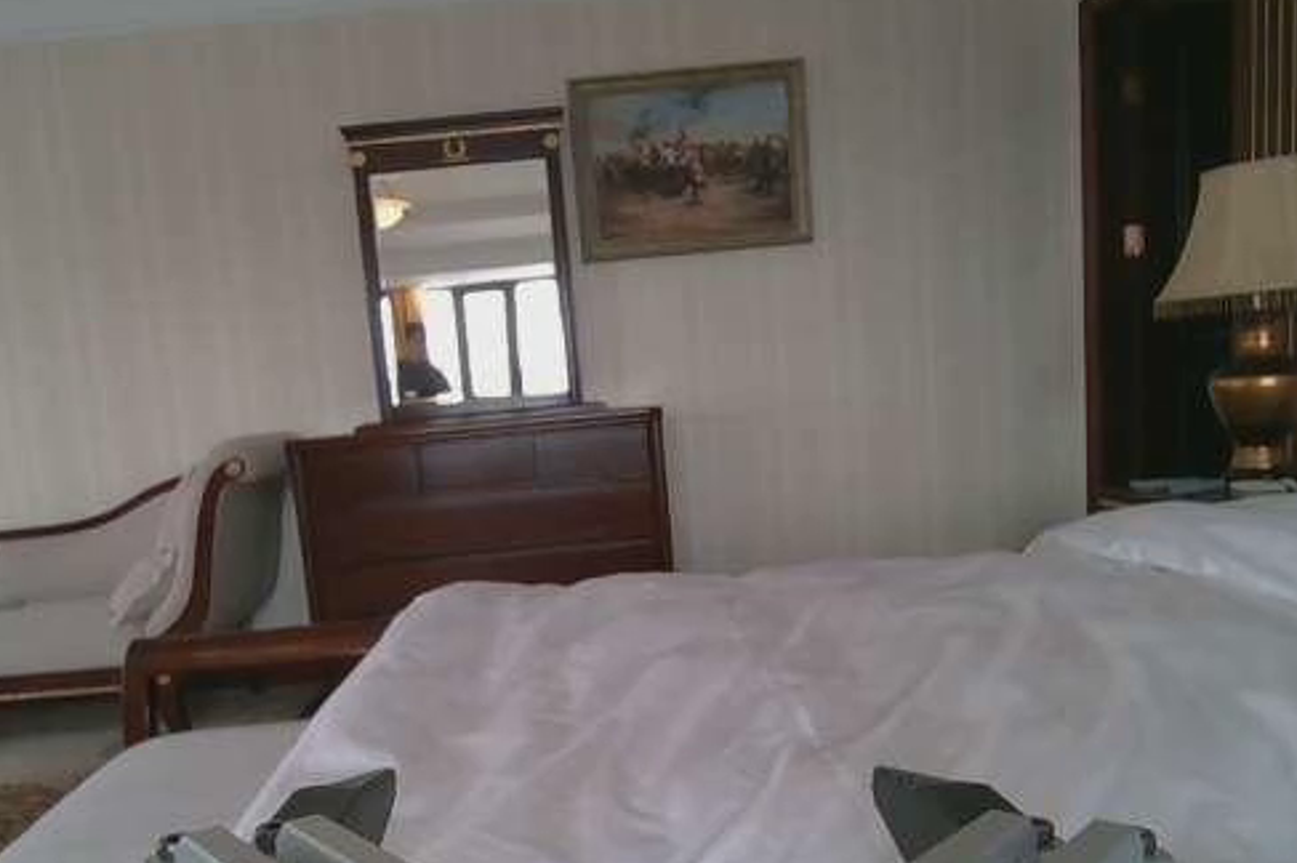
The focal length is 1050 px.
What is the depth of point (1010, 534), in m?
3.81
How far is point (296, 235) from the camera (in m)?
3.60
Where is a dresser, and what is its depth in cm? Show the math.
Pixel: (531, 496)
Opposite edges: (302, 531), (663, 482)
Apparent size = √((663 - 302)² + (531 - 482)²) = 364 px
Actual size ≈ 113.7 cm
Depth = focal length · actual size / apparent size = 1050 · 113.7 / 364 = 328.0 cm
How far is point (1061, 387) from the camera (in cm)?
374.3
